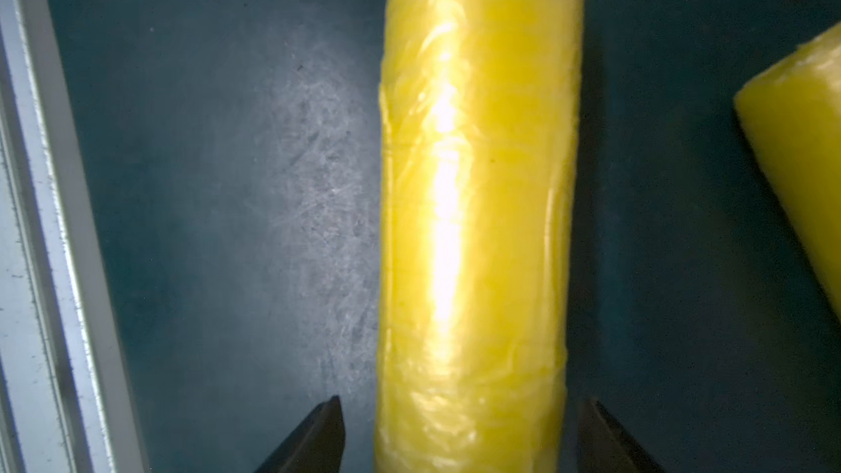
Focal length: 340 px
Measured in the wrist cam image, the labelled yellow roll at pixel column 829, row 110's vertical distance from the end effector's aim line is 76 mm up.
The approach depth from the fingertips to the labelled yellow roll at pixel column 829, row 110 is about 28 mm.
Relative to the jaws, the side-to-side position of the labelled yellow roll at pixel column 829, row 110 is 97 mm right.
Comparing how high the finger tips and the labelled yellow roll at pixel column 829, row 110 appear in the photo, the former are lower.
